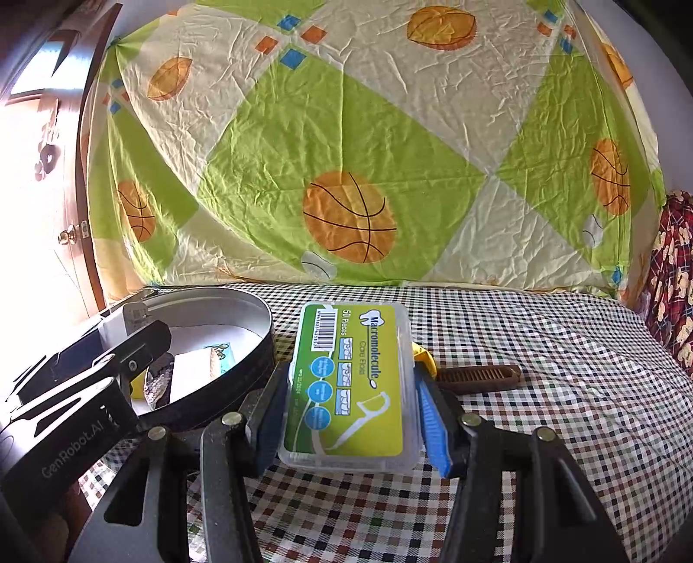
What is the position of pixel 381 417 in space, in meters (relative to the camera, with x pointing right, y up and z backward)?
(0.012, -0.044, -0.091)

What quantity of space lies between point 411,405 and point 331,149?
1.331 feet

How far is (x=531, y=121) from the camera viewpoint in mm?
304

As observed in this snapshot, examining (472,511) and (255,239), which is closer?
(472,511)

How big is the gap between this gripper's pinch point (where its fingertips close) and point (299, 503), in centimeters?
10.6

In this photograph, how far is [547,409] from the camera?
187mm

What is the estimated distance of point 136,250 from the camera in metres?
0.504

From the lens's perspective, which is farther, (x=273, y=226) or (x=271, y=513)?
(x=273, y=226)

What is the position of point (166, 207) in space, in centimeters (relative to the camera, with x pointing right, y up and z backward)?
(-40.8, 20.2, -46.3)

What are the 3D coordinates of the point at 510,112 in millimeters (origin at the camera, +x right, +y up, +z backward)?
(274, 316, -308)

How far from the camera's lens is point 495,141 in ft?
1.104

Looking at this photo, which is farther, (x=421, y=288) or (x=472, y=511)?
(x=421, y=288)

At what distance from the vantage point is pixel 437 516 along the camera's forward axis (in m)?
0.121

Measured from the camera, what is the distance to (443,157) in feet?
1.198

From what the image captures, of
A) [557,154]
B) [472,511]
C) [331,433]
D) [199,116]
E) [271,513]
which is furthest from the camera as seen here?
[199,116]

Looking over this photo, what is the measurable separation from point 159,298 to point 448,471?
1.317 feet

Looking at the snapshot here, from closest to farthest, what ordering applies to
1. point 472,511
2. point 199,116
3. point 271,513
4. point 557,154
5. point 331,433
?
point 472,511 → point 331,433 → point 271,513 → point 557,154 → point 199,116

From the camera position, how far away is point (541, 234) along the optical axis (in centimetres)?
38.1

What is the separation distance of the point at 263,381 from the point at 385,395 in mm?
143

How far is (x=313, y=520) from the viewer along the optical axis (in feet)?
0.410

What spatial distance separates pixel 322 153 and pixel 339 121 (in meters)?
0.061

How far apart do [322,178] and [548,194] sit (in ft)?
1.317

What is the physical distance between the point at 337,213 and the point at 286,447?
393 mm

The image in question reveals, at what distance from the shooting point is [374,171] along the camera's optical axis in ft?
1.280

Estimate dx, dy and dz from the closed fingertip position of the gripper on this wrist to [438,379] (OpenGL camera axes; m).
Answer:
(0.083, -0.039, -0.103)

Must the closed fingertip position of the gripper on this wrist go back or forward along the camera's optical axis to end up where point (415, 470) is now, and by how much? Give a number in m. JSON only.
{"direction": "forward", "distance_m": 0.030}

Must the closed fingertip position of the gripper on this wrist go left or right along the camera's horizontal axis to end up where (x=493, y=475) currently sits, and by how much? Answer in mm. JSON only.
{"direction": "right", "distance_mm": 35}
